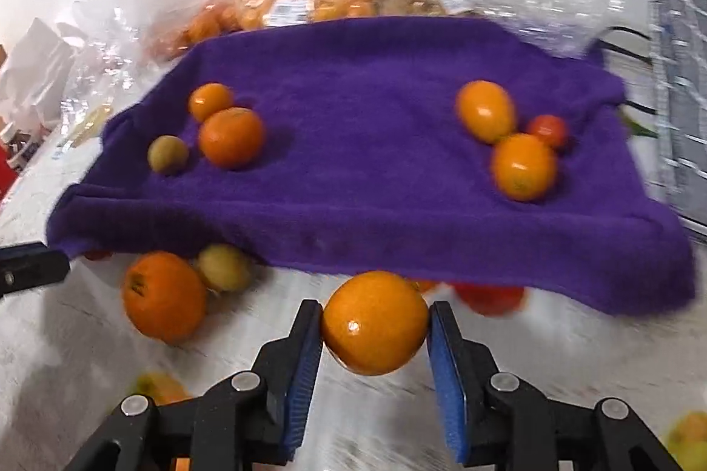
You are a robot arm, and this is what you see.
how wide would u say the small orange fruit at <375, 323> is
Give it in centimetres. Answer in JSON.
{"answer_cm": 3.2}
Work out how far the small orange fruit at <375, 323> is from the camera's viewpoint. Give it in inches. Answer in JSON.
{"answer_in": 4.1}
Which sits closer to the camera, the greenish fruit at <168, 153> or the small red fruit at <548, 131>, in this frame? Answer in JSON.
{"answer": "small red fruit"}
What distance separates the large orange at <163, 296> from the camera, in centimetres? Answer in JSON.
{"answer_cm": 14.1}
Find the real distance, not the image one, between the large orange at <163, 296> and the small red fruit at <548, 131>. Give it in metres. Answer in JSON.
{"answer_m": 0.210}
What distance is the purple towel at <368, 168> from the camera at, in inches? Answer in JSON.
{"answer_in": 8.2}
